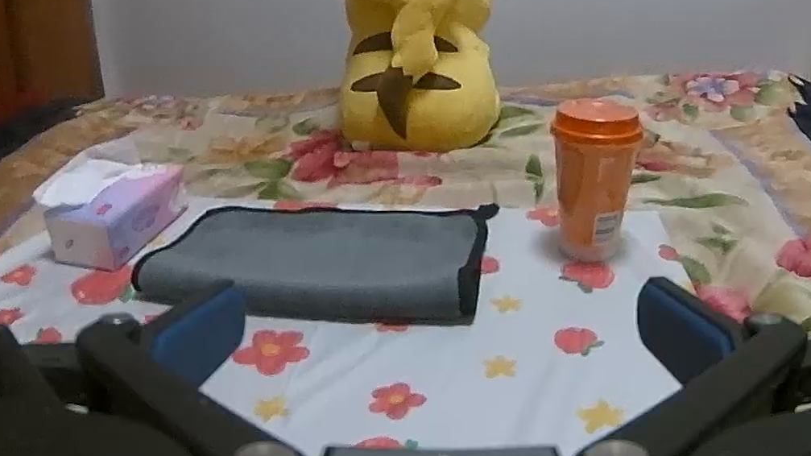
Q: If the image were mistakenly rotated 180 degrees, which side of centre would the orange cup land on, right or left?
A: left
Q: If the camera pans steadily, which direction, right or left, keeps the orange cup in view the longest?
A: right
